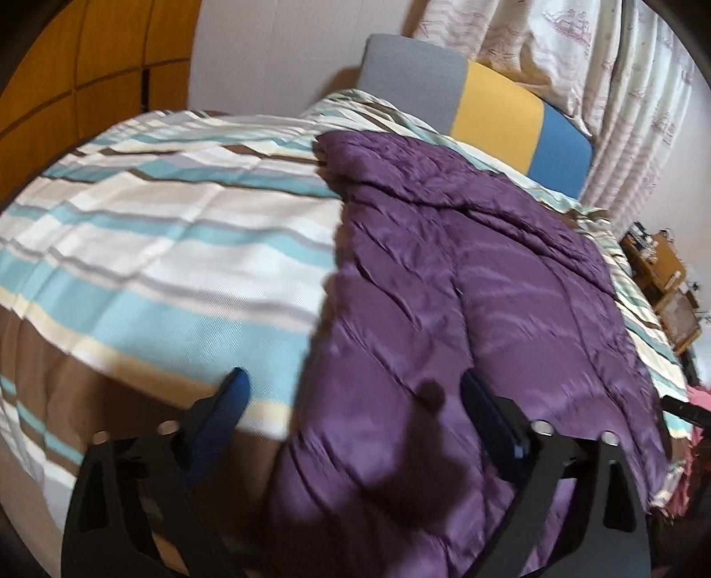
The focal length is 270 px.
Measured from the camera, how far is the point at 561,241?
0.952 feet

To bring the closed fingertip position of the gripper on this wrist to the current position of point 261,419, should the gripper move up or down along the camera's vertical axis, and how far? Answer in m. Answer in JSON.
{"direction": "down", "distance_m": 0.021}

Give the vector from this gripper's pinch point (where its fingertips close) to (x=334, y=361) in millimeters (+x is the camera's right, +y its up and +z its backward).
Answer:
(-9, 5, 6)

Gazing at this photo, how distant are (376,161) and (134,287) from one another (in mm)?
253

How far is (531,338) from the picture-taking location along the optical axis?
16.0cm

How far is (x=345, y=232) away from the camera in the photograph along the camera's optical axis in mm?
212

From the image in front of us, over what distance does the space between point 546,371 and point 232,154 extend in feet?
1.247

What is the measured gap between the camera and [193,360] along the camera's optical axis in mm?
123

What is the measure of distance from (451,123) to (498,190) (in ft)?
2.457

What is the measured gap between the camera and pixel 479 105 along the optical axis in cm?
77.5

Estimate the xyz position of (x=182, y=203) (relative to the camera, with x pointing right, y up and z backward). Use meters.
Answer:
(-0.154, 0.084, -0.200)

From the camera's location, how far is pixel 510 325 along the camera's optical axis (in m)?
0.166

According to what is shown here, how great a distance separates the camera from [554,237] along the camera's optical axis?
0.936ft

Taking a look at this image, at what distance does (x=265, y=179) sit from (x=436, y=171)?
0.218 meters

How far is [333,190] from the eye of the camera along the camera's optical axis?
26.6 centimetres

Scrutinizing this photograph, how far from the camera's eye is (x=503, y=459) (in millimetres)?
70

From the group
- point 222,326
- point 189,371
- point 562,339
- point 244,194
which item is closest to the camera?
point 189,371

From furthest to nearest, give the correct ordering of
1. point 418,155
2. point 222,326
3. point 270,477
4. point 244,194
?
point 418,155 > point 244,194 > point 222,326 > point 270,477

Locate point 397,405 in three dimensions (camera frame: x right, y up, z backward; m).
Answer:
(0.019, -0.049, -0.118)

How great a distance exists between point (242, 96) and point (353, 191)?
1369 mm

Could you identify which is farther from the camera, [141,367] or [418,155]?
[418,155]

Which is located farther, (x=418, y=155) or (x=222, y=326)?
(x=418, y=155)

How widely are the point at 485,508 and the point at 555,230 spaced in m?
0.359

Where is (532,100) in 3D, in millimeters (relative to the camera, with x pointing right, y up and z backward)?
(743, 829, -750)

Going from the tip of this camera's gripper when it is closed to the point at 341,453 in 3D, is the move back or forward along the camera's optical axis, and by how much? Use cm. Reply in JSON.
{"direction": "back", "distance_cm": 3.1}

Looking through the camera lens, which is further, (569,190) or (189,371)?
(569,190)

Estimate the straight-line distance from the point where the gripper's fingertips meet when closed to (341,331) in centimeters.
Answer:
2.0
